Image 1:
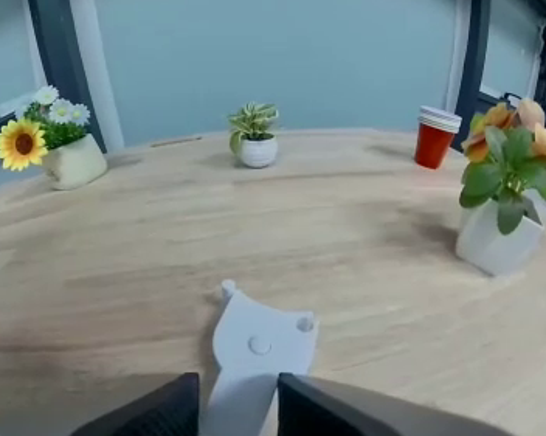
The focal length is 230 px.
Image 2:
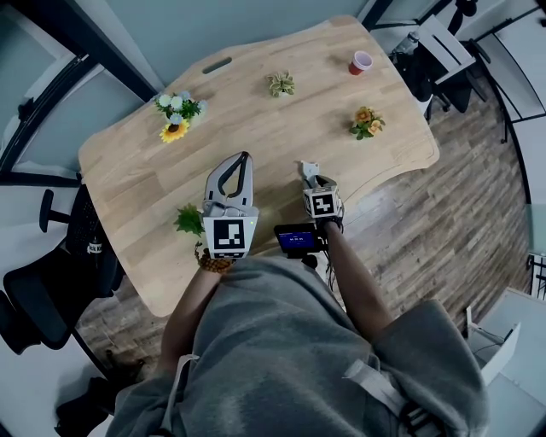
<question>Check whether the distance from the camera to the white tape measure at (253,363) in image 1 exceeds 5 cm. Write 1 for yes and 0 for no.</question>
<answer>1</answer>
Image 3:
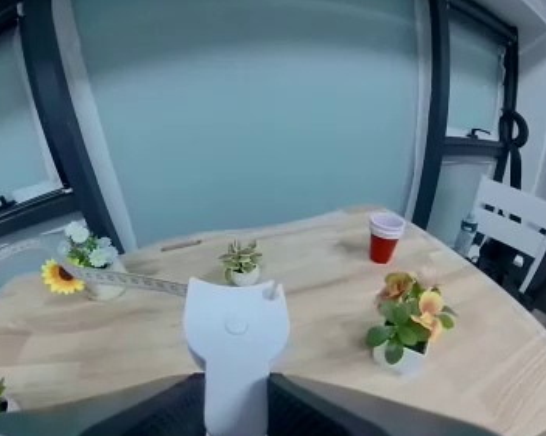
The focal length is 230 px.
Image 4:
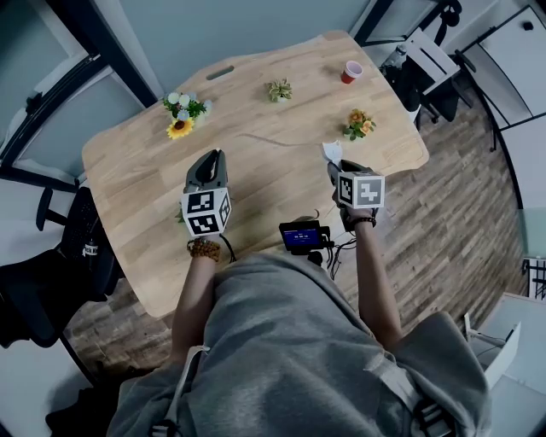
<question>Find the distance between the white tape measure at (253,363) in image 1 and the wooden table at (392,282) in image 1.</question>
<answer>13.3 cm</answer>
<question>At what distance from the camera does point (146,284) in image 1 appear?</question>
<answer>16.0 cm</answer>
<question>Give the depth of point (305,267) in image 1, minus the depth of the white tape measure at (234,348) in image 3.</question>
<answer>8.5 cm</answer>
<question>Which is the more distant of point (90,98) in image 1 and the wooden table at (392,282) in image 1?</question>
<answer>point (90,98) in image 1</answer>
